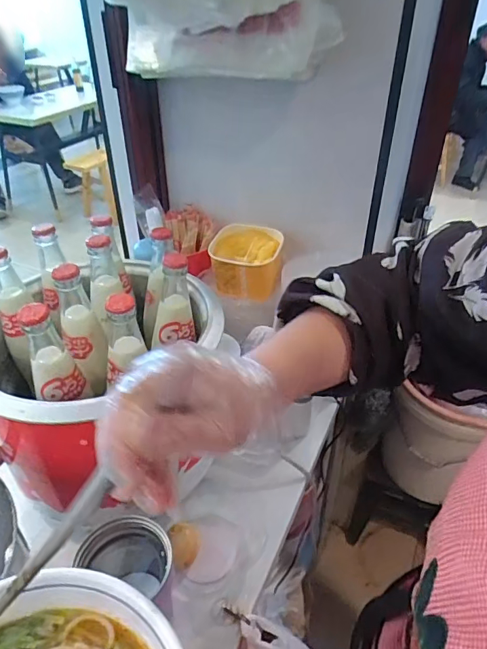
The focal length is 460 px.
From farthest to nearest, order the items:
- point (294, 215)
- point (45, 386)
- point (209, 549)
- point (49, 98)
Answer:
point (49, 98), point (294, 215), point (209, 549), point (45, 386)

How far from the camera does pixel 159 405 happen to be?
0.884ft

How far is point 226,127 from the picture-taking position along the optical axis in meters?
0.723

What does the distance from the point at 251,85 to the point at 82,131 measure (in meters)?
1.905

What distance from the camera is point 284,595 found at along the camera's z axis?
35.47 inches

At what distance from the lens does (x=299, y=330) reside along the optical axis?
37.2 cm

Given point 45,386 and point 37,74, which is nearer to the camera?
point 45,386

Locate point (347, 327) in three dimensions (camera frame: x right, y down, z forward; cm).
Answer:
(8.2, 0.2, 36.5)

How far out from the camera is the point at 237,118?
2.251 feet

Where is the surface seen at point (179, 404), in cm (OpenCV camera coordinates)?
(-3.8, 4.7, 27.6)

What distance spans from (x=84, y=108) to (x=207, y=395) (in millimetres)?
2076

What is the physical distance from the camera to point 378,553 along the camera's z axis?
146.0cm

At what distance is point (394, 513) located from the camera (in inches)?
57.11

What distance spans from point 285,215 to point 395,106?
0.499 metres

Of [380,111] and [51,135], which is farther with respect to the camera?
[51,135]

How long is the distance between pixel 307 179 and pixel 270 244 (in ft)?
0.860

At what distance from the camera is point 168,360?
274 mm

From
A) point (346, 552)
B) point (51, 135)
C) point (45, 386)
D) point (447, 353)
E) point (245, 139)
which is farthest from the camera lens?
point (51, 135)

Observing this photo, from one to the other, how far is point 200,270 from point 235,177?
0.225 m

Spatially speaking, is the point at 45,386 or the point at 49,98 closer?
the point at 45,386

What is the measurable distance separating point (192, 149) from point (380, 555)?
4.338ft

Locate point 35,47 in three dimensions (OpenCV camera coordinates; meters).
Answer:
(-0.970, -1.293, 2.167)

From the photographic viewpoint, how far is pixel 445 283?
0.357 m
